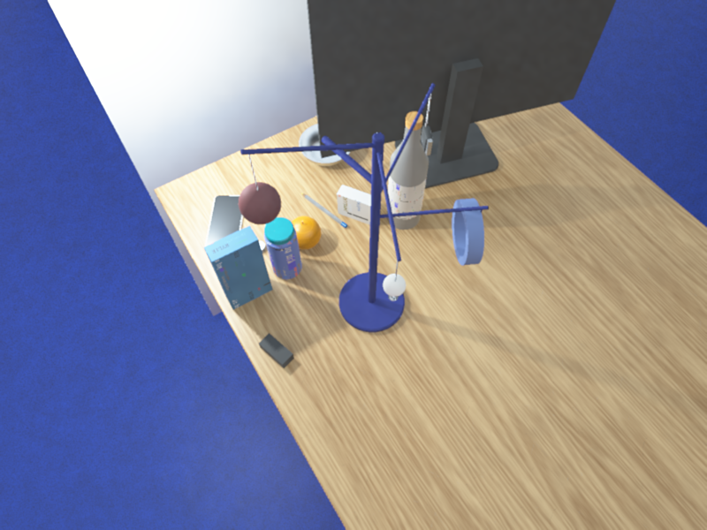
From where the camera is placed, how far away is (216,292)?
115.4 centimetres

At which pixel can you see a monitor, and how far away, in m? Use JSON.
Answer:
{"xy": [452, 53], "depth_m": 1.077}

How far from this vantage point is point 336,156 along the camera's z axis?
4.393ft

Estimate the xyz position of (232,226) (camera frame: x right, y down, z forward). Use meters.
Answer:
(-0.269, -0.086, 1.230)

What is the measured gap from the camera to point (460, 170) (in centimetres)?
130.6

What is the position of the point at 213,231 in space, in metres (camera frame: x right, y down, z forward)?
(-0.311, -0.074, 1.223)

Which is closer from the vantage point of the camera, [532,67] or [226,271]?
[226,271]

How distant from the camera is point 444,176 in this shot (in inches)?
51.05

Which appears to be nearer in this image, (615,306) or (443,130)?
(615,306)

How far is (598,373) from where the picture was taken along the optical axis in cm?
105.6

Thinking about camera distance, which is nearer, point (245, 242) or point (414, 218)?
point (245, 242)

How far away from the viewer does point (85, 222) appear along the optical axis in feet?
7.846

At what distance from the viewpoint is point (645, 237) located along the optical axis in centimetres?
121.5

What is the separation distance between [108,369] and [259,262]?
1294mm

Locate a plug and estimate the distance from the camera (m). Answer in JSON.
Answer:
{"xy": [427, 140], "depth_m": 0.906}

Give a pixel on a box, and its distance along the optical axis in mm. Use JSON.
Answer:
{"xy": [353, 204], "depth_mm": 1200}

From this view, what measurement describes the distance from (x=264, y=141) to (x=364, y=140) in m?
0.297

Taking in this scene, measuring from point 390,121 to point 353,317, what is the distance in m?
0.429

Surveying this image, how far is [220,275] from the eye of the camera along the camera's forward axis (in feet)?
3.324

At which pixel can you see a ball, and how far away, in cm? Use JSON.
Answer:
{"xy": [260, 203], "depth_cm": 70.6}

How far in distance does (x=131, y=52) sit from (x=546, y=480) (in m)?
1.176
